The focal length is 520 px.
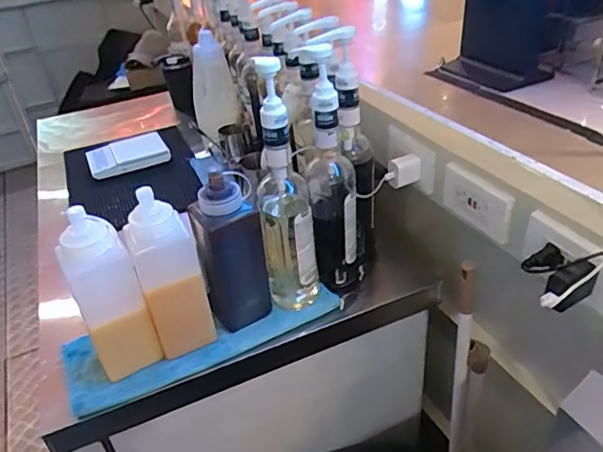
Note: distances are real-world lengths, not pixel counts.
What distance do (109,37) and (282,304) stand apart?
181.9 centimetres

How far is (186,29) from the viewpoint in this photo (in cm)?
148.2

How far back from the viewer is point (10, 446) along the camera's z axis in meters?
1.58

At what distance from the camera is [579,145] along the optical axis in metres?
2.50

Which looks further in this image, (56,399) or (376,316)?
(56,399)

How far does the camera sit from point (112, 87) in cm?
188.0

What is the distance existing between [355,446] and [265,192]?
21.07 inches

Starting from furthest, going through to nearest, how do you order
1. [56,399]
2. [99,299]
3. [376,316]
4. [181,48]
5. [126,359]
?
[56,399] → [181,48] → [376,316] → [126,359] → [99,299]

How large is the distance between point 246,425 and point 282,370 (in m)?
0.12

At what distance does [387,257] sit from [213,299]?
30.7cm

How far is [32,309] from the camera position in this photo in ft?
6.95

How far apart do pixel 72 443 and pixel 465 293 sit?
0.55 metres

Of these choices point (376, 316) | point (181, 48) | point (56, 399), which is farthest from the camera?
point (56, 399)

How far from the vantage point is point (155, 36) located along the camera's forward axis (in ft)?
5.78

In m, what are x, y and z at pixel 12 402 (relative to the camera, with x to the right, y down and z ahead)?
(-0.943, 0.575, 1.683)

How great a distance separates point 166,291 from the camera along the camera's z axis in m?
0.67

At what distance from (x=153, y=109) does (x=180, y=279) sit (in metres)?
1.17

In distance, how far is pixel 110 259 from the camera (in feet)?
2.00

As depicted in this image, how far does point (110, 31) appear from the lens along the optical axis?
2151mm

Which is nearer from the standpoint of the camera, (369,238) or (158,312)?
(158,312)

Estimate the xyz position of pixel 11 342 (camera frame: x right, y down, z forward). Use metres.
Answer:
(-1.072, 0.429, 1.907)

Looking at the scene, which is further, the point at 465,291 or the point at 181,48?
the point at 181,48

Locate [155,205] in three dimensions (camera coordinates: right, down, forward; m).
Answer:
(-0.183, -0.026, 0.645)
